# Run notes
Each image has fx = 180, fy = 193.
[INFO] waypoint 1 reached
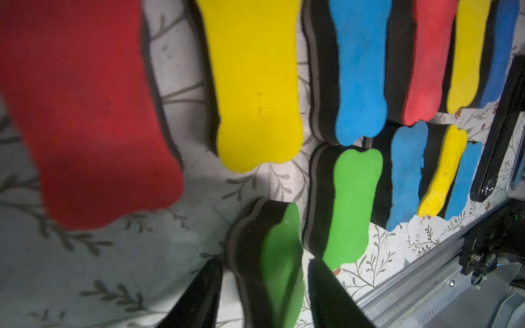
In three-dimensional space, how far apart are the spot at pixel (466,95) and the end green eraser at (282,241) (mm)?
167 millimeters

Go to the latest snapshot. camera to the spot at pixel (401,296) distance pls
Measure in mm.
214 millimeters

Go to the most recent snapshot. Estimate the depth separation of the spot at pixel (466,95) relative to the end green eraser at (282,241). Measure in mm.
49 millimeters

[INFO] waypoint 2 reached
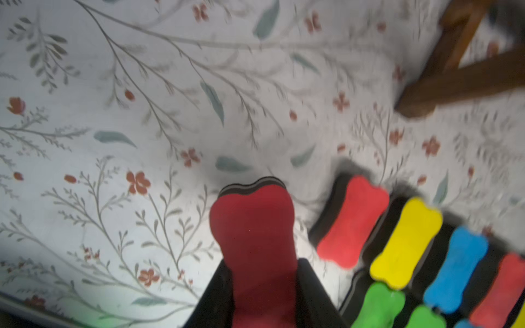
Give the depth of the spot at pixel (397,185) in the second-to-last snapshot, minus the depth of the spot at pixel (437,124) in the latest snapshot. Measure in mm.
-39 millimeters

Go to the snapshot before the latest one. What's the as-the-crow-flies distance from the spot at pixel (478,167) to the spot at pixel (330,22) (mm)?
273 millimeters

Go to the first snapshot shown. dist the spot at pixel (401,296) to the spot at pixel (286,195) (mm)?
222 millimeters

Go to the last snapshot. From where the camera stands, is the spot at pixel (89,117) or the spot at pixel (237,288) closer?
the spot at pixel (237,288)

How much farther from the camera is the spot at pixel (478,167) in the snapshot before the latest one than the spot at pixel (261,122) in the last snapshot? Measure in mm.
67 millimeters

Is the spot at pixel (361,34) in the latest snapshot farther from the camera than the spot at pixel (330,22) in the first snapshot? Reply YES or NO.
YES

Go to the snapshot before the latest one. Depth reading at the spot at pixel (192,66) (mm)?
73 millimeters

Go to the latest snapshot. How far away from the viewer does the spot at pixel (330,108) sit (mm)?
152 millimeters

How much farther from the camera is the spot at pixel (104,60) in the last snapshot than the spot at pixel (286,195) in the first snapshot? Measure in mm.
27 millimeters

